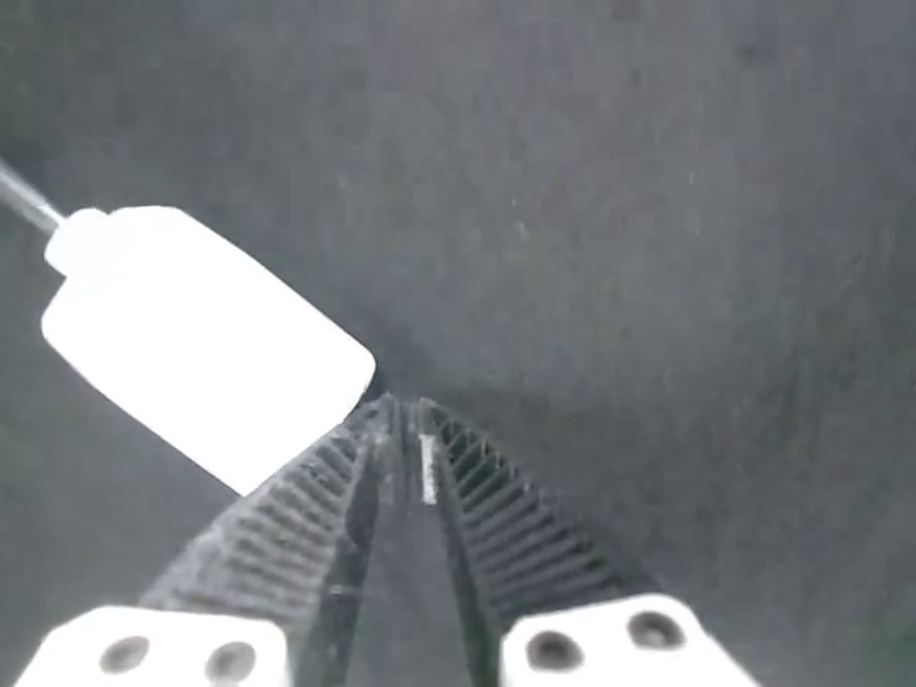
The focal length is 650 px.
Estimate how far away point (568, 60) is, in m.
0.111
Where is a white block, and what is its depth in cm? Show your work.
Pixel: (202, 344)
Edges: (54, 237), (323, 433)
Size in the image = sqrt((323 - 54)^2 + (433 - 237)^2) = 333 px
Real size ≈ 6.0 cm
Depth = focal length * real size / size in the image = 650 * 6.0 / 333 = 11.7 cm
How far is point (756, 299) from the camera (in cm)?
12.0
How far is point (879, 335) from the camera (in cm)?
12.1
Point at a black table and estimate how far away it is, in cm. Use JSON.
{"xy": [644, 213], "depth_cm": 11.7}
